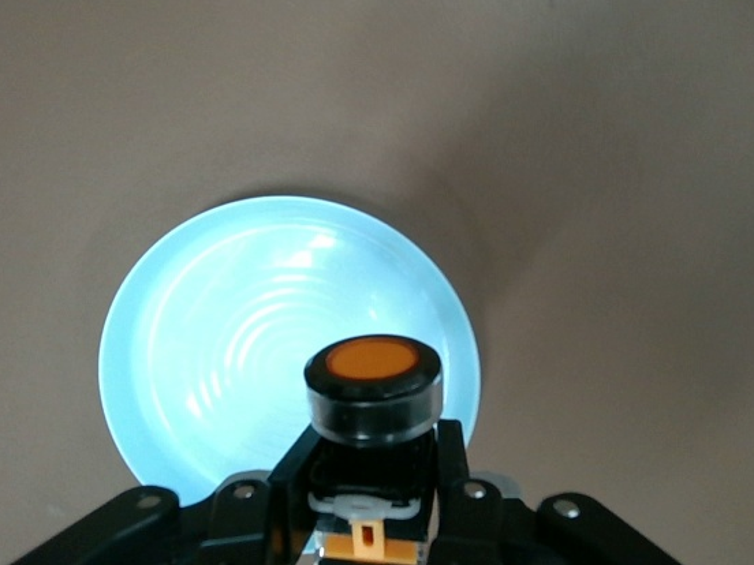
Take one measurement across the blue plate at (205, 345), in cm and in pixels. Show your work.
Actual size ≈ 17.7 cm
Opposite edges: (99, 378), (456, 298)
Apparent size = √((456 − 99)² + (378 − 298)²) = 366 px
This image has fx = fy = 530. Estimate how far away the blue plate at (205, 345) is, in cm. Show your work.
Depth = focal length × actual size / apparent size = 530 × 17.7 / 366 = 25.6 cm
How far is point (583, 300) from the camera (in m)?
0.28
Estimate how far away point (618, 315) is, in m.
0.28
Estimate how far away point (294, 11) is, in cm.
24.7
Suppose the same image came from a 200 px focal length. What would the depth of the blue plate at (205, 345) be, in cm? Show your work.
Depth = focal length × actual size / apparent size = 200 × 17.7 / 366 = 9.7 cm
